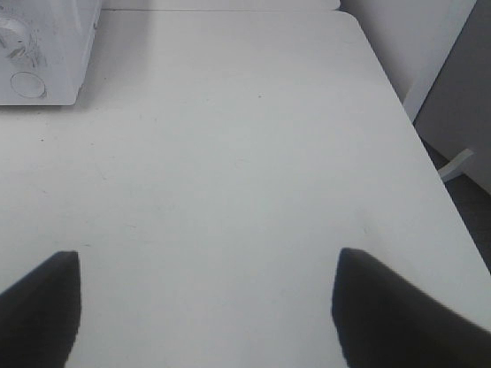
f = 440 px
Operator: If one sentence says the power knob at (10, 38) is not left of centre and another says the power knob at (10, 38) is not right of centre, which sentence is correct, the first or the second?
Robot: The second
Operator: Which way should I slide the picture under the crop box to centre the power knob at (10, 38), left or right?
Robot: Right
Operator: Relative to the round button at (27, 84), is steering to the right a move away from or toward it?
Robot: Away from
